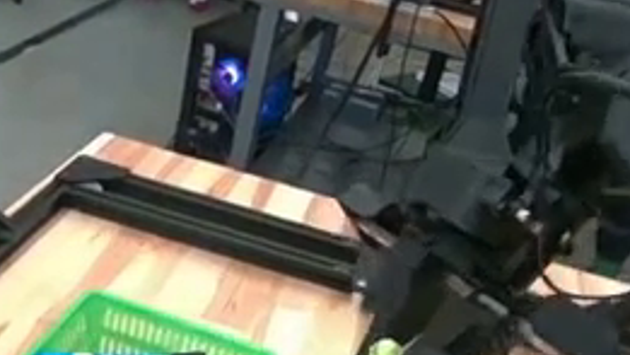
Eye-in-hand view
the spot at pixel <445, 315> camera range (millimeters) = 429
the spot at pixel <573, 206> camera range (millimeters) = 443
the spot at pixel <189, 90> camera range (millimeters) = 2622
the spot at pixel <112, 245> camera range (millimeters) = 735
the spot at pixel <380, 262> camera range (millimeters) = 472
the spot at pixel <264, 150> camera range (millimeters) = 2545
